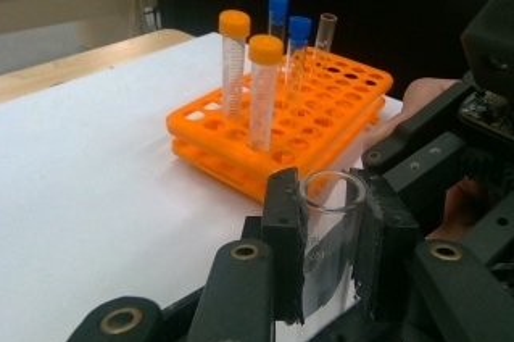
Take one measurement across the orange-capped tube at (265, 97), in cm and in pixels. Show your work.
Real size ≈ 8.1 cm
Edge pixels: (265, 34), (265, 150)
Size in pixels = 150 - 34 = 116 px
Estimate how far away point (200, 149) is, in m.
0.276
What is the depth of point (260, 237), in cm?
8.8
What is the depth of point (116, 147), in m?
0.320
